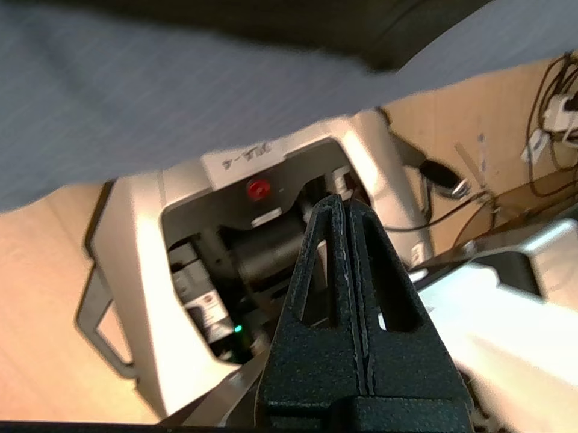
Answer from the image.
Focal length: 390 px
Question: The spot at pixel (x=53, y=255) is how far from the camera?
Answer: approximately 71.7 centimeters

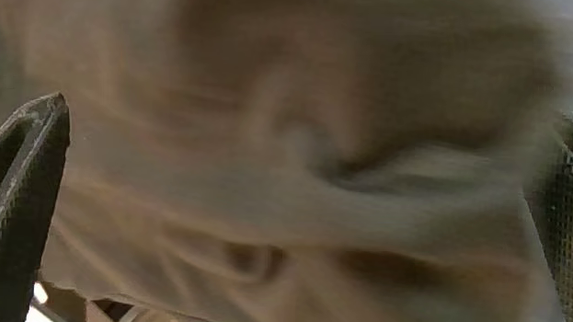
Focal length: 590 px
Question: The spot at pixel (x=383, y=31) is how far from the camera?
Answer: approximately 10.8 centimeters

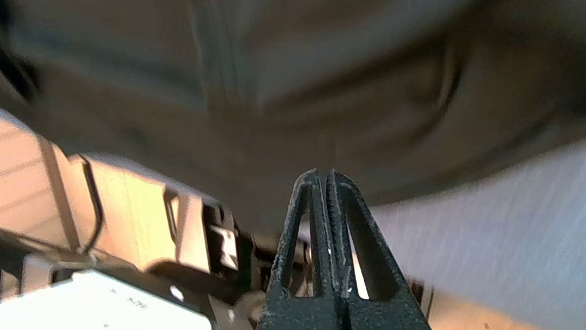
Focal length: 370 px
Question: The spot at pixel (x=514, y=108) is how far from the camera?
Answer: approximately 12.8 centimeters

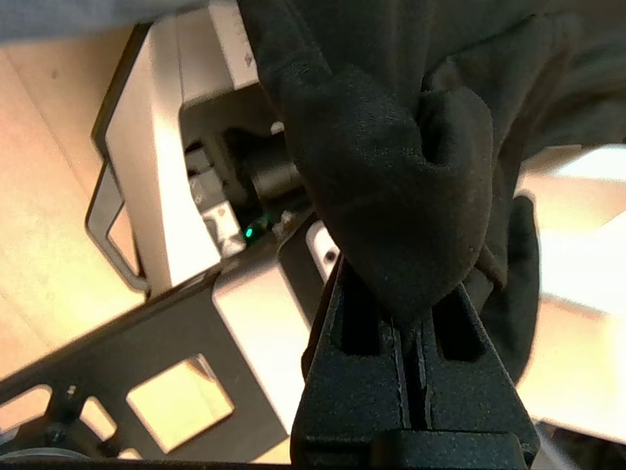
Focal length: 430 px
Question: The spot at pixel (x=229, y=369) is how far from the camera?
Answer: approximately 31.1 centimeters

